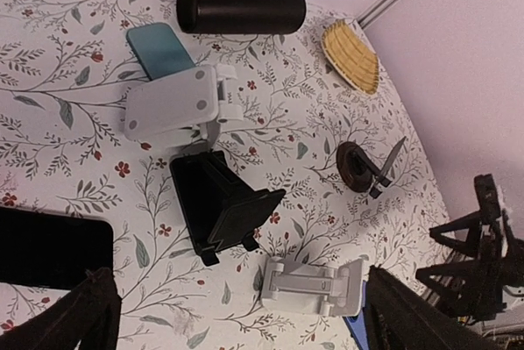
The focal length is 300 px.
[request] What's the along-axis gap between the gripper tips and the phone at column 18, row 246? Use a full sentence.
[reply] Ignoring sideways offset, the phone at column 18, row 246 is ahead of the fingertips along the approach axis by 8.4 centimetres.
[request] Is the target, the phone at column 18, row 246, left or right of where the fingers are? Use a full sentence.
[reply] Relative to my fingers, the phone at column 18, row 246 is on my left.
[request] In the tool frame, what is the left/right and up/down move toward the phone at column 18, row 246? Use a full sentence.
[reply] To center the phone at column 18, row 246 on the tool axis, the gripper moves 20.6 centimetres left and 9.6 centimetres down.
